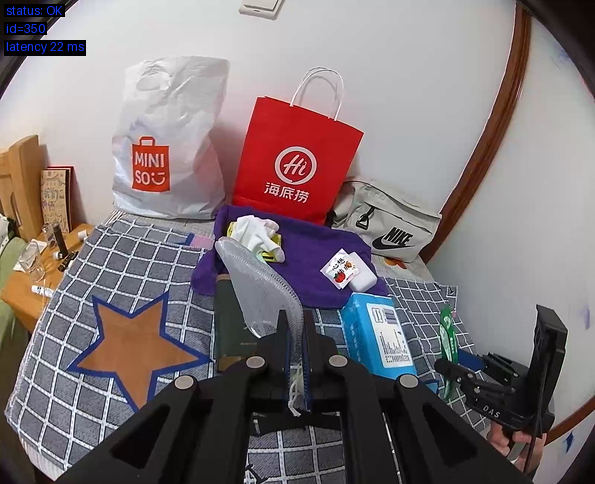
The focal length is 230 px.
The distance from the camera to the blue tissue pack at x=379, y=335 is 31.1 centimetres.
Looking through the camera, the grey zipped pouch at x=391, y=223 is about 54.3 centimetres away.
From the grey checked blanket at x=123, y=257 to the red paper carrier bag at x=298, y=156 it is 38.1 centimetres.
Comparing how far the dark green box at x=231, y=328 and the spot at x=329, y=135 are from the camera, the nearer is the dark green box at x=231, y=328.
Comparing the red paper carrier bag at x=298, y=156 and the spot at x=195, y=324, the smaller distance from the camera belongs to the spot at x=195, y=324.
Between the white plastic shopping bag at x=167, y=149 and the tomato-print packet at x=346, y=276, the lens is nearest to the white plastic shopping bag.
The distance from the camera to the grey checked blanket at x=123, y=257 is 31.5 centimetres.
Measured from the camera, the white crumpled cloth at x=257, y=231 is 38.2 centimetres away.
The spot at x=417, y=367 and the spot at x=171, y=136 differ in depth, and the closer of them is the spot at x=171, y=136.
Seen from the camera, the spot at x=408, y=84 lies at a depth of 41.6 centimetres.
